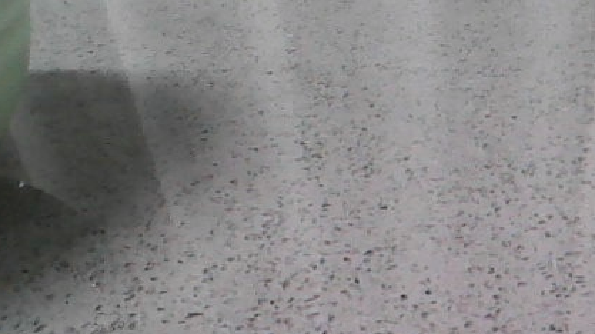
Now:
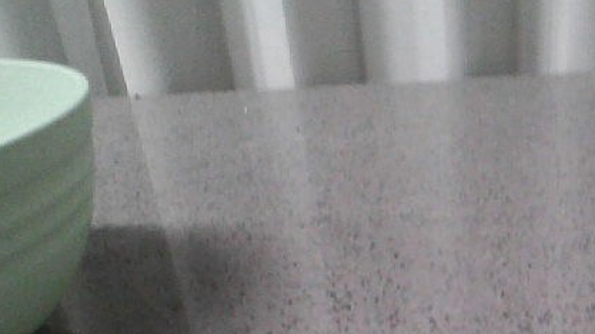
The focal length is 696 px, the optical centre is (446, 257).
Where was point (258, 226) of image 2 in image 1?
[222, 72]
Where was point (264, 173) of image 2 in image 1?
[228, 18]
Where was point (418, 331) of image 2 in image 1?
[394, 181]
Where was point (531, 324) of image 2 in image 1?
[514, 176]
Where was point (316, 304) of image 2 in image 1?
[284, 153]
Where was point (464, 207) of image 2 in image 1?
[445, 58]
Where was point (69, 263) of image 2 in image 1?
[5, 93]
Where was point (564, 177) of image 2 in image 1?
[554, 29]
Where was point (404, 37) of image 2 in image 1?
out of view
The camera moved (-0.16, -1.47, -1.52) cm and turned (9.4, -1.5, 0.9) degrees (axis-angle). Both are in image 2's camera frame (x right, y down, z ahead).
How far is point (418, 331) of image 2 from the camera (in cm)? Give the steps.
In image 1: (394, 181)
Lens distortion: small
With the camera's turn undone = (394, 181) rotated by (-9.4, 1.5, -0.9) degrees = (412, 296)
Disparity in y = 296 - 331 = -35 px
Pixels from centre = 296 - 257 = 39 px
Depth = (focal length * move down - pixels from centre * move ahead) / disparity = (696 * (-1.47) - 39 * (-1.52)) / (-35) = (-1023.12 - (-59.28)) / (-35) = -963.84 / (-35) = 27.5 cm
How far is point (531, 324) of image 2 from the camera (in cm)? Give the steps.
In image 1: (514, 176)
Lens distortion: small
With the camera's turn undone = (514, 176) rotated by (-9.4, 1.5, -0.9) degrees = (532, 289)
Disparity in y = 289 - 324 = -35 px
Pixels from centre = 289 - 257 = 32 px
Depth = (focal length * move down - pixels from centre * move ahead) / disparity = (696 * (-1.47) - 32 * (-1.52)) / (-35) = (-1023.12 - (-48.64)) / (-35) = -974.48 / (-35) = 27.8 cm
